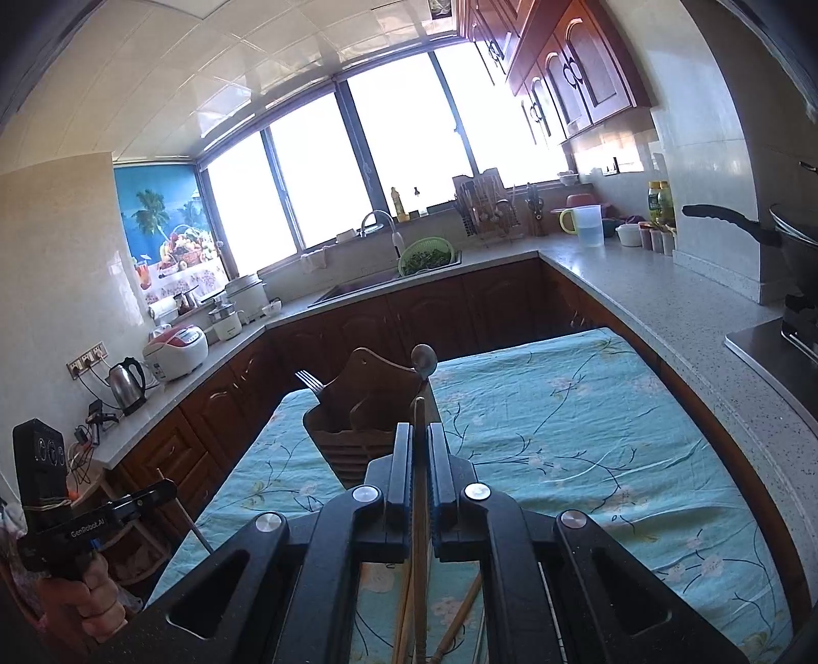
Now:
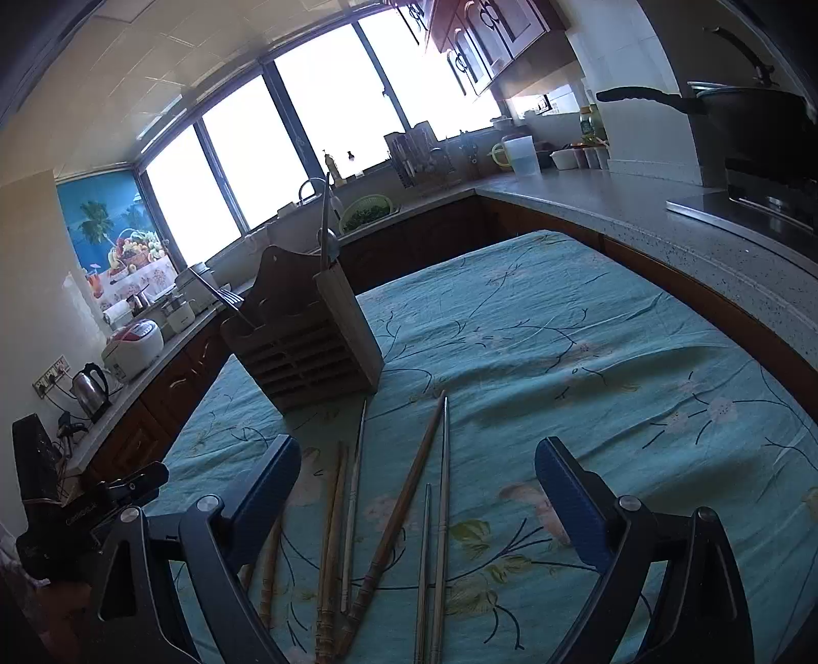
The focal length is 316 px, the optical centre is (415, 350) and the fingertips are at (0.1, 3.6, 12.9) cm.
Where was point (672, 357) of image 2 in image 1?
[690, 515]
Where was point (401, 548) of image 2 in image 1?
[460, 639]
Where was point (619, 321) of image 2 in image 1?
[659, 469]
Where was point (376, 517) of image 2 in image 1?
[442, 613]
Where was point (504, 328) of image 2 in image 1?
[563, 456]
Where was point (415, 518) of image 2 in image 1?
[474, 618]
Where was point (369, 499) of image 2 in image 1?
[437, 598]
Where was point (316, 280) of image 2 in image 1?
[414, 408]
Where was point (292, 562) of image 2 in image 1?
[366, 637]
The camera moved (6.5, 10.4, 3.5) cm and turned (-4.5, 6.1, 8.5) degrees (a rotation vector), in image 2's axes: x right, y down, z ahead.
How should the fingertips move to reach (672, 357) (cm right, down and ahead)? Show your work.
Match in image 1: (690, 515)
Lens distortion: too large to triangulate
Estimated depth ≈ 19.9 cm
Right of the camera ≈ 21.5 cm
Down from the camera ≈ 0.6 cm
From the fingertips = (right, down, depth) - fingertips = (21.5, 0.6, 19.9) - (0.1, 3.6, 12.9) = (21.4, -3.0, 7.0) cm
Between the fingers? no
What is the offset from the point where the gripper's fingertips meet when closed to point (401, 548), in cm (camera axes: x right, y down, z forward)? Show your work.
Match in image 1: (460, 639)
Lens distortion: too large to triangulate
Estimated depth ≈ 17.6 cm
Right of the camera ≈ -0.9 cm
Down from the camera ≈ 13.0 cm
From the fingertips = (right, down, depth) - fingertips = (-0.9, 13.0, 17.6) - (0.1, 3.6, 12.9) = (-1.0, 9.4, 4.7) cm
Between the fingers? no
